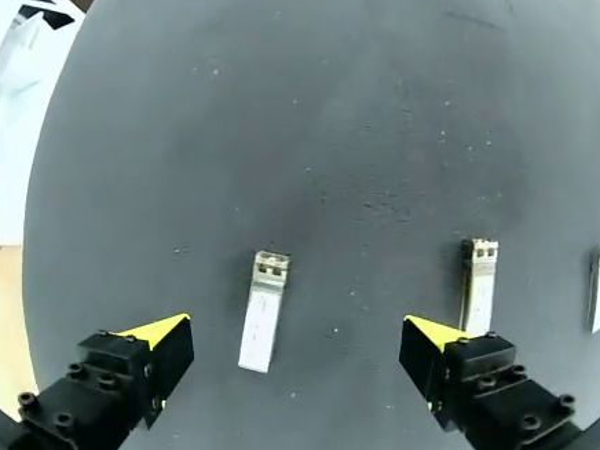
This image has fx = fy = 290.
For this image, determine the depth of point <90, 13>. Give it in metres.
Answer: That's 0.153 metres.
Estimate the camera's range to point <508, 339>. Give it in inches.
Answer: Around 4.7 inches.
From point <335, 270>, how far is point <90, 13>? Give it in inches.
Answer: It's about 11.5 inches.
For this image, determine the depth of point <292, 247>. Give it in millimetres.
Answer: 130 millimetres.
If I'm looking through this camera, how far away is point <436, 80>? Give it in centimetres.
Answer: About 12.9 centimetres.
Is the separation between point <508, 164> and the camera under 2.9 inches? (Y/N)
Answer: N.
